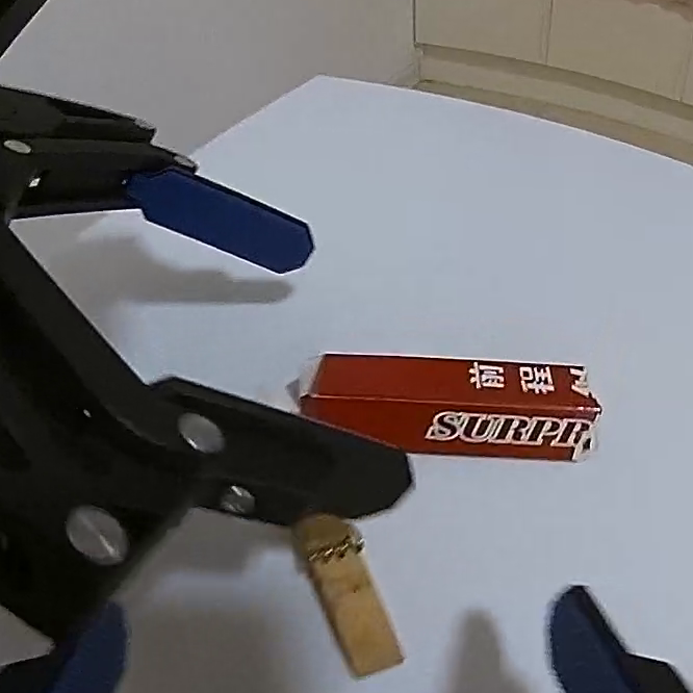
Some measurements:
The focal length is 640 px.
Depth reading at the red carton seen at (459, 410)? 16.7 cm.
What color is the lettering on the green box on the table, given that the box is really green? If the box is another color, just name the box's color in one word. Red
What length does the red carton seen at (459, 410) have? 8.3 cm.
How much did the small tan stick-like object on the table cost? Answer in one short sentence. I can't tell its price from the photo.
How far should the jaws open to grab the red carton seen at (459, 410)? 2.7 cm.
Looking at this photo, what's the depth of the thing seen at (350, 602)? 14.3 cm.
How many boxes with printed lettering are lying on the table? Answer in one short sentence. There is one box with printed lettering on the table.
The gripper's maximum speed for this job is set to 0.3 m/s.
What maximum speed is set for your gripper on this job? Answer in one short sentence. The maximum gripper speed is set to 0.3 m/s.
